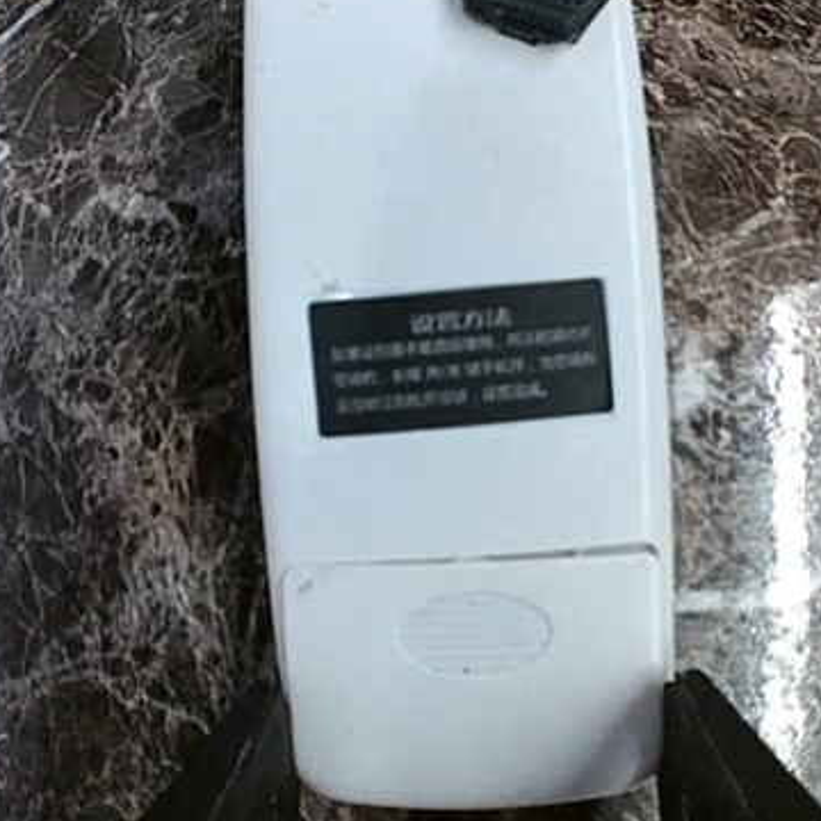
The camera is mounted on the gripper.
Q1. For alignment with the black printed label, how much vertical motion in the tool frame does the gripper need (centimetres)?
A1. 4.2 cm up in the wrist view.

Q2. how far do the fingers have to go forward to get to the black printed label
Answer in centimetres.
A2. Approximately 2.1 cm.

